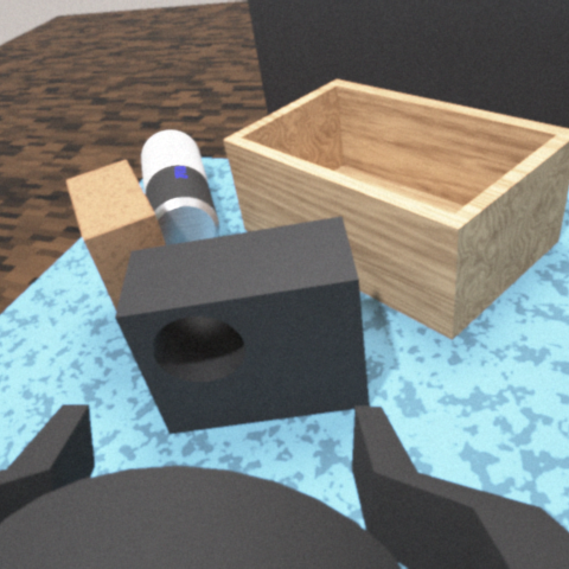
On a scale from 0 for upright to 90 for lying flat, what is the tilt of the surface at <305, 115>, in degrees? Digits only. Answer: 0
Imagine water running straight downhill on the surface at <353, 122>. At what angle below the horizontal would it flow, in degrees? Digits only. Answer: 90
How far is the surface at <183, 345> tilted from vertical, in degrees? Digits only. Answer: 50
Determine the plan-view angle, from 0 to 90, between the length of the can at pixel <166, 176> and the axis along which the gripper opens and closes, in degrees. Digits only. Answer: 77
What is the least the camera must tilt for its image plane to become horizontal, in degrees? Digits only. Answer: 51
